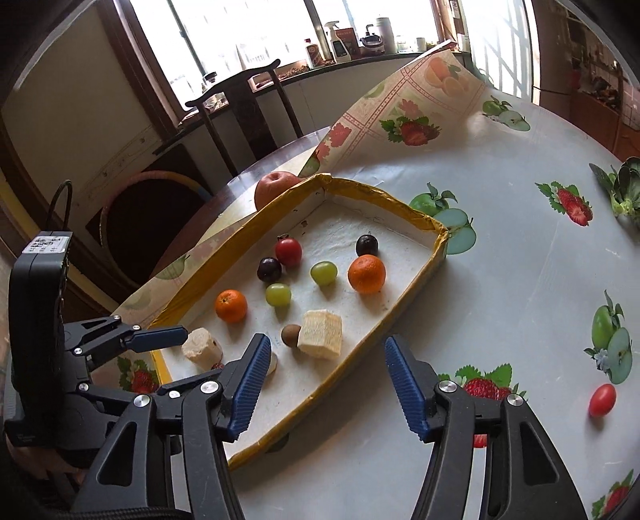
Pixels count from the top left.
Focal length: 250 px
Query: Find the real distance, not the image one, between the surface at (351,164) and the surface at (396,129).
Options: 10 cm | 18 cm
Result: 10 cm
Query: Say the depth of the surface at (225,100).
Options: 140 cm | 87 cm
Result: 87 cm
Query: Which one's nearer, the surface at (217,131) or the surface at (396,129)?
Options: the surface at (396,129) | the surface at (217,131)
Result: the surface at (396,129)
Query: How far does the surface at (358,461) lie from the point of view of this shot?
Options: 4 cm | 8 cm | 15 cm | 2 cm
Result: 15 cm
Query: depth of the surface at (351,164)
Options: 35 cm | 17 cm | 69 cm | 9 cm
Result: 35 cm
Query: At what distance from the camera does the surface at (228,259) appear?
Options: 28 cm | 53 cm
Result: 28 cm
